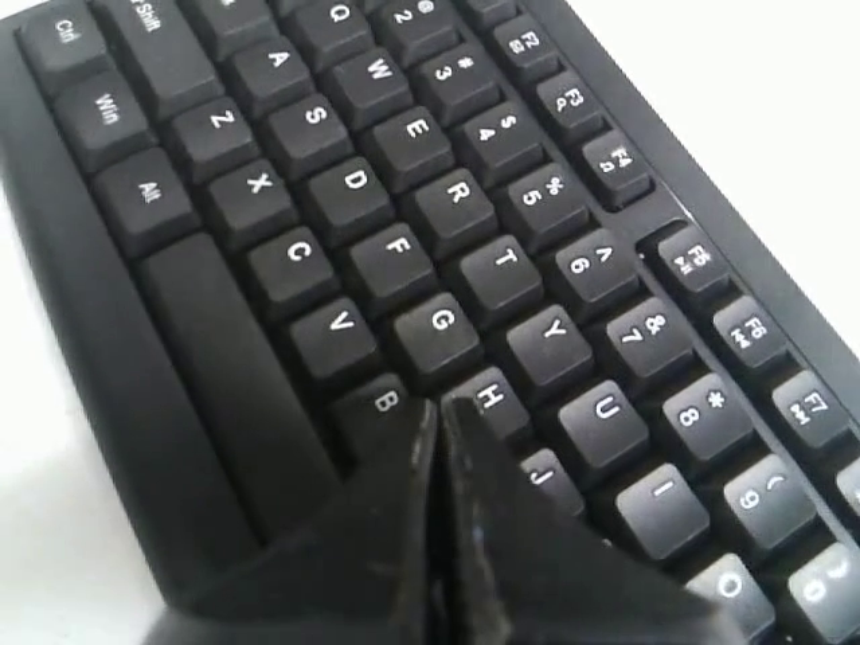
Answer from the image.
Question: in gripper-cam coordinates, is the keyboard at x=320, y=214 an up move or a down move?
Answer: up

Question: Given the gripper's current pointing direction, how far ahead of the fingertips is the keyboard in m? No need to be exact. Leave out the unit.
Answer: 0.04

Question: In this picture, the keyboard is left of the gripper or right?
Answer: left

